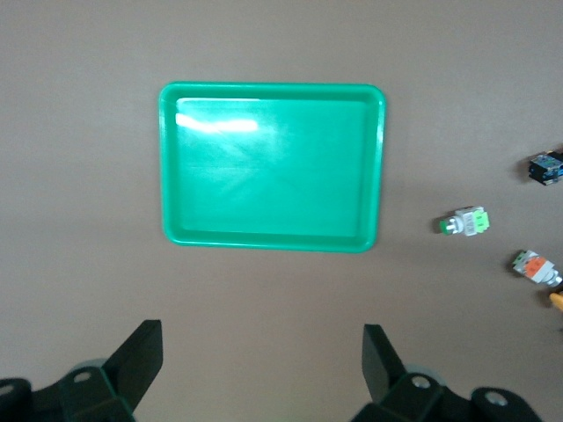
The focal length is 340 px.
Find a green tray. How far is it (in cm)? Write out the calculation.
Position in the image: (273, 164)
Edges: (161, 164), (380, 169)
Apparent span = √((380 - 161)² + (169 - 164)²) = 219 px
Physical span ≈ 33.8 cm
Distance from the camera = focal length × physical span / apparent span = 340 × 33.8 / 219 = 52.5 cm
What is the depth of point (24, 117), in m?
0.548
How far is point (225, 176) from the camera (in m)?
0.550
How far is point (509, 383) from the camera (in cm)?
59.3
